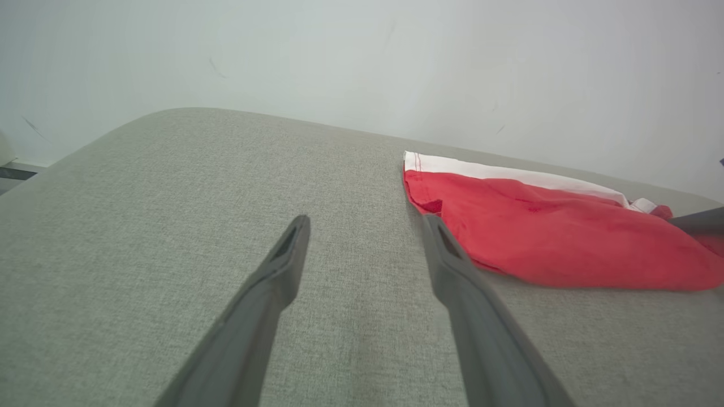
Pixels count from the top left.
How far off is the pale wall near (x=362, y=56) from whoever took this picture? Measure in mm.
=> The camera is 497 millimetres from the pale wall near (x=362, y=56).
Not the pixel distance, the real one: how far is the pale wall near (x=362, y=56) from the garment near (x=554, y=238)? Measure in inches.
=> The distance is about 17.5 inches.
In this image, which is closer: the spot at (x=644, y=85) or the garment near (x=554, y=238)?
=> Closer: the garment near (x=554, y=238)
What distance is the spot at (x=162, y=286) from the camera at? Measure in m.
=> I'd estimate 0.169 metres.
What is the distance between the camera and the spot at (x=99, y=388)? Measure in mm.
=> 127 millimetres or so.
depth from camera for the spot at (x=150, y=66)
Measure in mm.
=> About 504 millimetres.
